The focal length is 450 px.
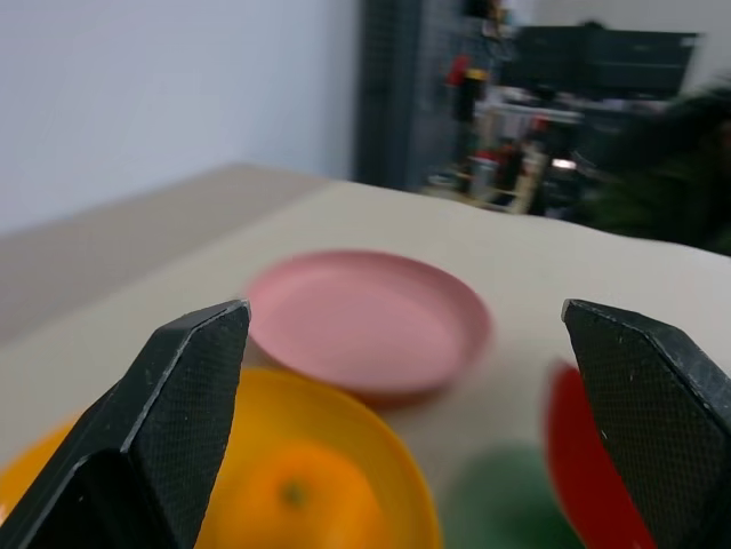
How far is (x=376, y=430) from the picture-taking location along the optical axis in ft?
0.81

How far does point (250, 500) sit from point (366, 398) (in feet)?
0.41

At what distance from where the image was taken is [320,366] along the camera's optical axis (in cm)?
30.0

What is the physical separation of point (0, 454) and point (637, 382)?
0.29 metres

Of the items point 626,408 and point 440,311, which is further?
point 440,311

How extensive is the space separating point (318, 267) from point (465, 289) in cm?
13.8

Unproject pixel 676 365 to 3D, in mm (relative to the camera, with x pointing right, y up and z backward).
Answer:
(47, -13, -67)

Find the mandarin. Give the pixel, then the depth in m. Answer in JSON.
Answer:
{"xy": [291, 516], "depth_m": 0.159}

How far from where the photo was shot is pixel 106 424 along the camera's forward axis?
0.192ft

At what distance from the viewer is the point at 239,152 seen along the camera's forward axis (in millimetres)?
826

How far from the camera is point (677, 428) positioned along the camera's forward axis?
6.6 cm

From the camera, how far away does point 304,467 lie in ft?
0.58

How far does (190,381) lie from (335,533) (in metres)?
0.12

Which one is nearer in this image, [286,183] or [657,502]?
[657,502]

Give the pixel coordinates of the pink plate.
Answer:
[366, 321]

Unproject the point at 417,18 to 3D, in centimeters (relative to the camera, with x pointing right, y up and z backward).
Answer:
(11.6, 57.3, -99.3)

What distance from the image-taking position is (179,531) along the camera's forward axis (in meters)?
0.07

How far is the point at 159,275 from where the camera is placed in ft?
1.39

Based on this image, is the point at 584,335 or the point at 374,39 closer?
the point at 584,335
